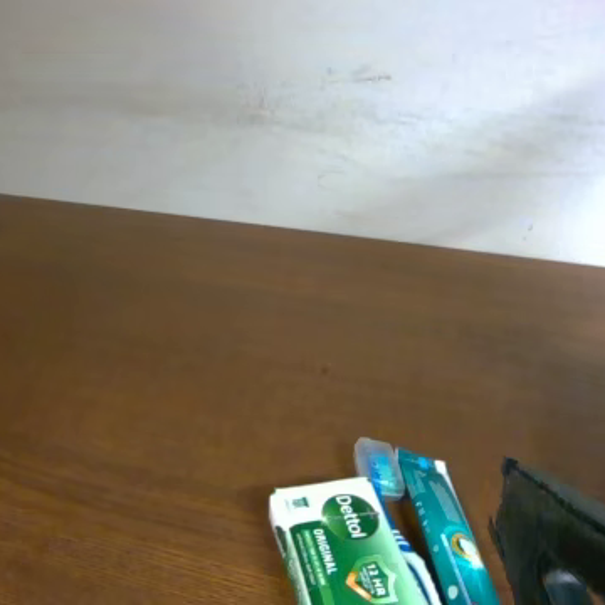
how much do i slide the jaws over and up or down so they're lined up on the teal toothpaste box at [462, 577]
Tell me briefly.
102 mm to the right and 148 mm down.
how much further does the gripper need to advance to be level with the teal toothpaste box at [462, 577]
Tell me briefly.
Still 96 mm.
